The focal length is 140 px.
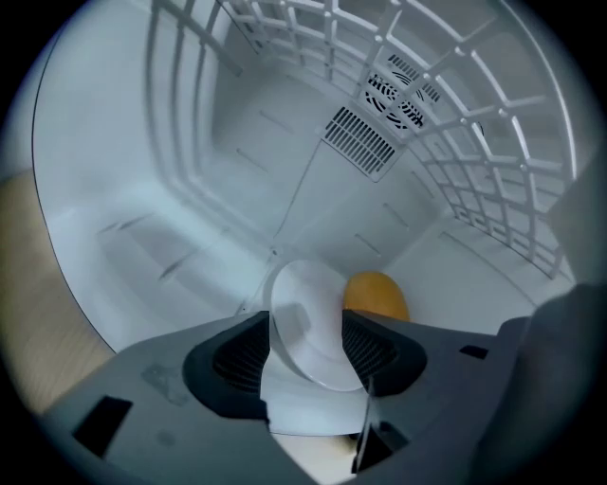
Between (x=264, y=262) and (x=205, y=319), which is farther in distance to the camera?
(x=264, y=262)

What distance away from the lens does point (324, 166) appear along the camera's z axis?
0.539 ft

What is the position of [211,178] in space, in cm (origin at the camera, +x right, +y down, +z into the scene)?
(-13.5, -9.2, 17.4)

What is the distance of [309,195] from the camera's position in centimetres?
18.1

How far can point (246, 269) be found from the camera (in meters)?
0.132

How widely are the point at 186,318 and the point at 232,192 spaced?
0.167 metres

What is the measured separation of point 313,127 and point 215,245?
6.84 inches

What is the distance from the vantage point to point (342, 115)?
135mm

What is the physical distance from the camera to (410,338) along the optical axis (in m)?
0.046

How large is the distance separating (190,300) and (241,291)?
0.135ft

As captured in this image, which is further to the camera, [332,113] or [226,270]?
[332,113]

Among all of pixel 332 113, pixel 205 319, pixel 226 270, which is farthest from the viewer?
pixel 332 113

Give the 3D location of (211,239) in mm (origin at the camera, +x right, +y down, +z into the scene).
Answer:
(-94, -3, 127)

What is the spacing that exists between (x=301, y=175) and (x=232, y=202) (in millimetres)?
103

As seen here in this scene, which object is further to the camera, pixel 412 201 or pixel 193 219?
pixel 412 201

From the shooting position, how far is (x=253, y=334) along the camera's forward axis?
0.067 meters

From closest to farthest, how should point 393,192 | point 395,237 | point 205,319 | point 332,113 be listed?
point 205,319 → point 332,113 → point 393,192 → point 395,237

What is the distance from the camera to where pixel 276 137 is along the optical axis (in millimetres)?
153

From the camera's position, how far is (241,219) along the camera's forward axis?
7.35 inches

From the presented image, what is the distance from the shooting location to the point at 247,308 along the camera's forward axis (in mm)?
102

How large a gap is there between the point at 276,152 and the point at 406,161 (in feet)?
0.545

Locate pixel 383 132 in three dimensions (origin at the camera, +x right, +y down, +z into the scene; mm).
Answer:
(95, -134, 135)

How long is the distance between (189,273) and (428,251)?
0.266m
